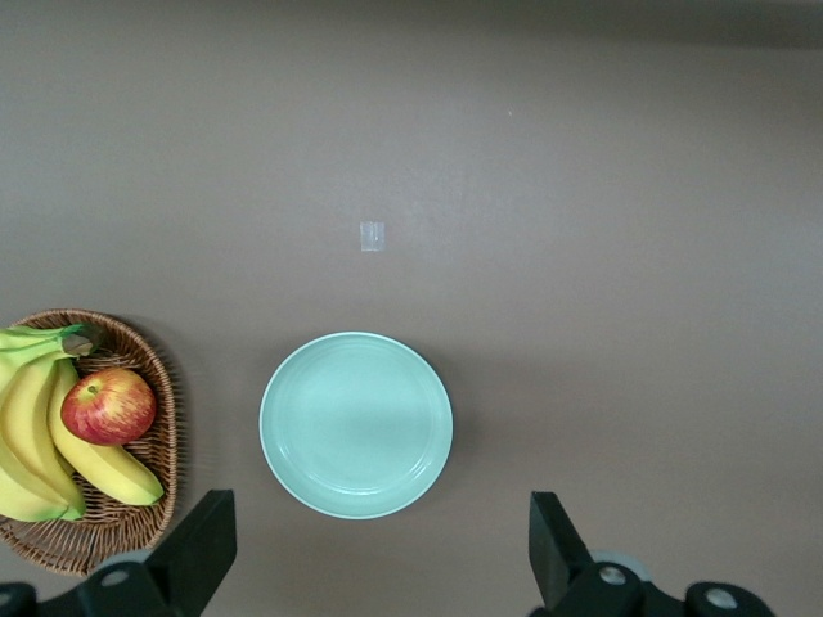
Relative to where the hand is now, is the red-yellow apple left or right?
Left, that's it.
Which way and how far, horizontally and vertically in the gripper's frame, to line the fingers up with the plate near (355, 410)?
Aligning the claw with the plate near (355, 410) in the gripper's own frame takes 54 millimeters to the left and 71 millimeters down.
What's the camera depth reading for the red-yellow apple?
I'd estimate 462 millimeters.
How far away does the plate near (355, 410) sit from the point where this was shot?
Maybe 526 millimeters.
